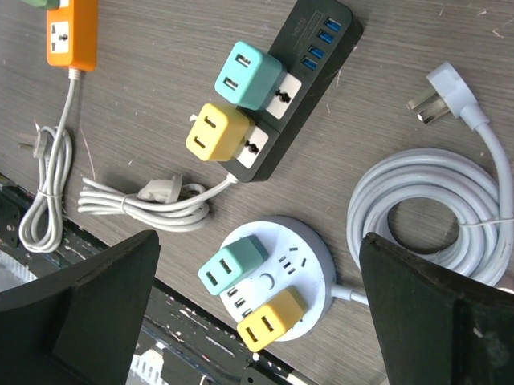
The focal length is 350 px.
Does moving the orange socket strip to where the yellow plug at pixel (268, 322) is mean moving it farther from the camera or closer to the camera? Answer in JSON.
Answer:
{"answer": "closer"}
Moving the orange socket strip toward the yellow plug at pixel (268, 322): is that a move to the left or to the right in this view? Answer in JSON.
Answer:
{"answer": "right"}
In this photo, with respect to the teal plug at pixel (240, 257), does the orange socket strip appear left or right? Answer in JSON.
Answer:
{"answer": "left"}
